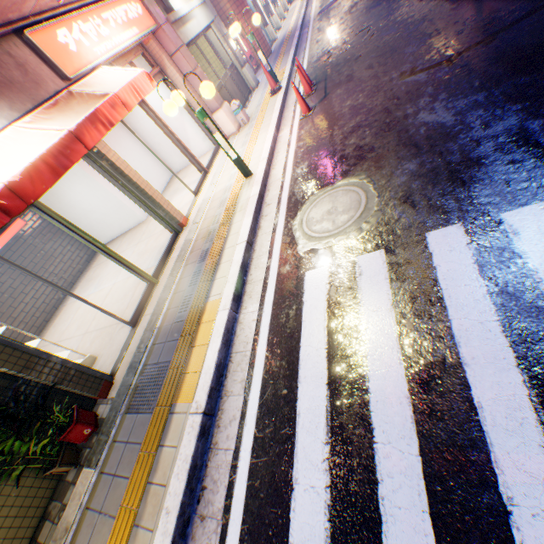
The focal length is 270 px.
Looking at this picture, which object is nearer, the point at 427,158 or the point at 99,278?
the point at 427,158

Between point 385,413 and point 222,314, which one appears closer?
point 385,413

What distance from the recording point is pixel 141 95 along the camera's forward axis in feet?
16.9

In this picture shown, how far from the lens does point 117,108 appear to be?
15.2 ft

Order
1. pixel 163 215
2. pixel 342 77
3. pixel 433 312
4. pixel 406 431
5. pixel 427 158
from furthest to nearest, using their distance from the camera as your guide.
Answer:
pixel 342 77
pixel 163 215
pixel 427 158
pixel 433 312
pixel 406 431

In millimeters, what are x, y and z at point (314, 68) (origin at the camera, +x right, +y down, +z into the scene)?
(1456, -6906, 9227)

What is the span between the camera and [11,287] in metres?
8.22

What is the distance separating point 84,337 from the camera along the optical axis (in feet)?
21.1

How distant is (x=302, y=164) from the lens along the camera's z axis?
572 cm

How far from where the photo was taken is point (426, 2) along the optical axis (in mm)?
7016

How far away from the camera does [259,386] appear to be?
314 centimetres

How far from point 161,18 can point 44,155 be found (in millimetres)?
6566

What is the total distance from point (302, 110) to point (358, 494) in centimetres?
775

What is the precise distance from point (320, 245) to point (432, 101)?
3078 millimetres

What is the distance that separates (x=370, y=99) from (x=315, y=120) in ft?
4.57

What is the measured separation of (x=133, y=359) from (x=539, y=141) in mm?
6161

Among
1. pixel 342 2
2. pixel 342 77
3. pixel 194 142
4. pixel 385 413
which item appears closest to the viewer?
pixel 385 413

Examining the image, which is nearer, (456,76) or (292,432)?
(292,432)

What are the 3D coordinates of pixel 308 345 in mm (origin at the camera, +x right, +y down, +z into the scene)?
(411, 836, 3092)

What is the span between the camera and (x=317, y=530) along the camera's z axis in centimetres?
209

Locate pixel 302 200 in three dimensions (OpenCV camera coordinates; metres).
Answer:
(0.55, -1.30, 4.92)

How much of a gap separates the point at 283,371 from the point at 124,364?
10.4 feet

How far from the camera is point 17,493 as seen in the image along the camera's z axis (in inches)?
138
